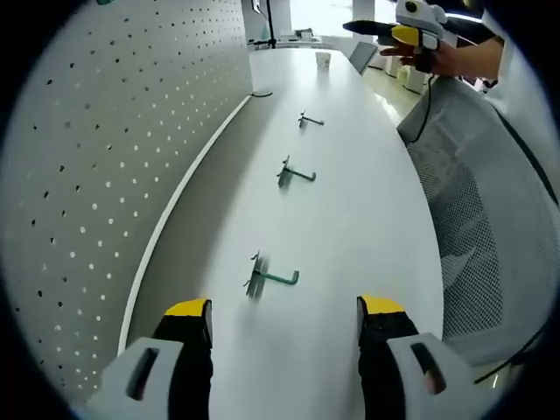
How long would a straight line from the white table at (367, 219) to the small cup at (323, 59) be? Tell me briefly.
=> Estimated: 754 mm.
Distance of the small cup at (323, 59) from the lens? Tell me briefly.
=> Roughly 566 mm from the viewpoint.
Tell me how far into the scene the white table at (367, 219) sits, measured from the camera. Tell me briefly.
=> 196 mm or so.
